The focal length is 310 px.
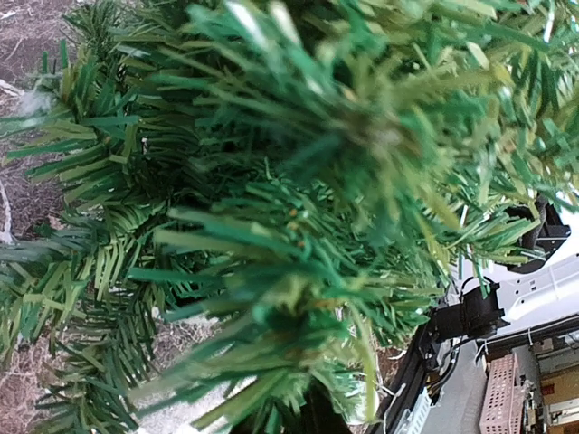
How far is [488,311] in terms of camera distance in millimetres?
416

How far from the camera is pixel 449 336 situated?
482 millimetres

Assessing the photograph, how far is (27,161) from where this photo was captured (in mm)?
184

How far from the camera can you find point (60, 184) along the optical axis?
19.9cm

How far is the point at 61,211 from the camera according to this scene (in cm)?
19.4

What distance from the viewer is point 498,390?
59.7cm

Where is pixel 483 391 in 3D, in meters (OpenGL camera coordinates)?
(0.550, -0.471, -0.630)

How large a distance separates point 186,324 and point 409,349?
37.0cm

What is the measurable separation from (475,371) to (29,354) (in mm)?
866

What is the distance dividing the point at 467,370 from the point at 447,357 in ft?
0.534

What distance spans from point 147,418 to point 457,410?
61.4 centimetres

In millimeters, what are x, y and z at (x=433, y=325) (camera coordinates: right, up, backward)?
(279, -198, -501)

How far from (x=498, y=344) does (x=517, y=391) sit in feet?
0.580

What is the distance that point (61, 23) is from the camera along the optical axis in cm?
23.2

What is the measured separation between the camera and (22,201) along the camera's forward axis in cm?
17.4

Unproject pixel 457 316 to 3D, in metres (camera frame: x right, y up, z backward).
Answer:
(0.313, -0.176, -0.475)

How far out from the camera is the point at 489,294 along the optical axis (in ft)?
1.417
